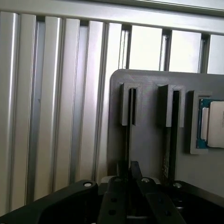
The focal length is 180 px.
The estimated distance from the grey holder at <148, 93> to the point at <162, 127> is 0.03 m.
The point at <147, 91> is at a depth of 0.17 m.
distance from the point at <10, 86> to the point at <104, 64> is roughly 0.09 m
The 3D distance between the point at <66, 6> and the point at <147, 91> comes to 0.11 m.
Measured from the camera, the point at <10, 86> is 0.17 m away.
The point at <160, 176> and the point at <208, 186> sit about 0.05 m from each other.
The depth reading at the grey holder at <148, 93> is 0.17 m.
